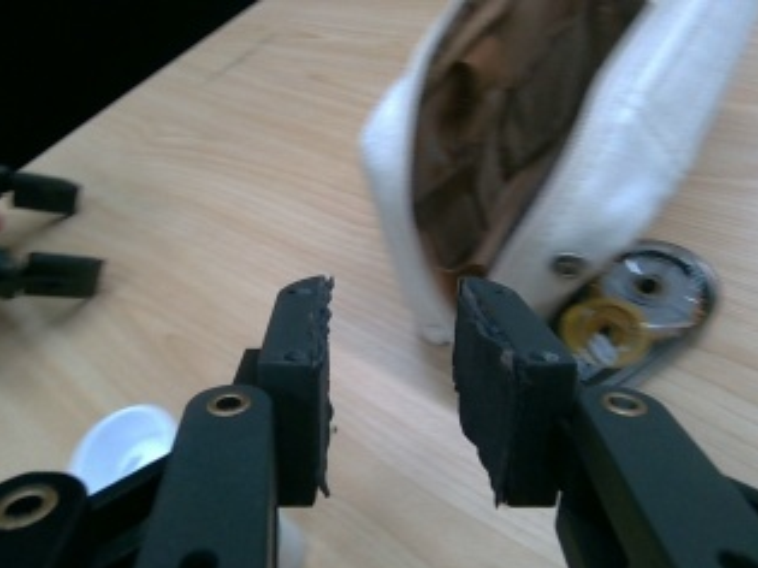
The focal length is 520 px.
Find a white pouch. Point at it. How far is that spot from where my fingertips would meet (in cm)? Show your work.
Where the fingertips would meet: pixel (390, 328), depth ≈ 11.2 cm
White pouch: pixel (537, 126), depth ≈ 26.0 cm
Ahead = object depth - fingertip depth = 26.0 - 11.2 = 14.8 cm
Right of the fingertips ≈ 8.6 cm
Down from the fingertips ≈ -9.0 cm
Total distance = √(ahead² + right² + down²) = √(14.8² + 8.6² + (-9.0)²) = 19.3 cm
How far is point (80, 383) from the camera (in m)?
0.263
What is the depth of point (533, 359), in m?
0.076
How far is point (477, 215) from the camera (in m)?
0.231
